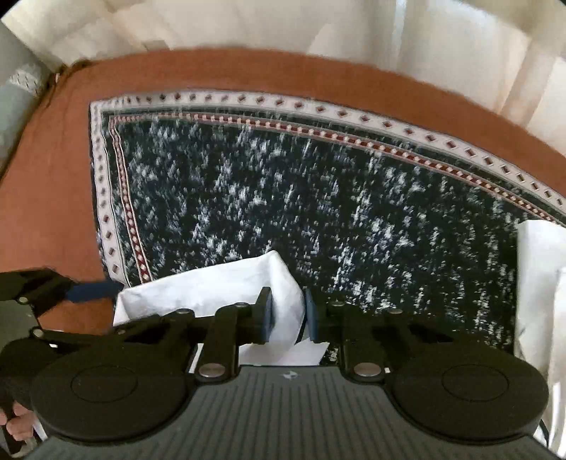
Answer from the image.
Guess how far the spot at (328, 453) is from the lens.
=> 34mm
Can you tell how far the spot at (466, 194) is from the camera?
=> 190mm
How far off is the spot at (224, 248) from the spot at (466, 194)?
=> 210mm
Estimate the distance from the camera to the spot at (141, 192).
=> 238mm
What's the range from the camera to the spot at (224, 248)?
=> 205mm
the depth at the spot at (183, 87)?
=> 285mm
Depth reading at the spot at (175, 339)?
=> 71mm
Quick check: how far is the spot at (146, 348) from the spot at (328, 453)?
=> 55mm
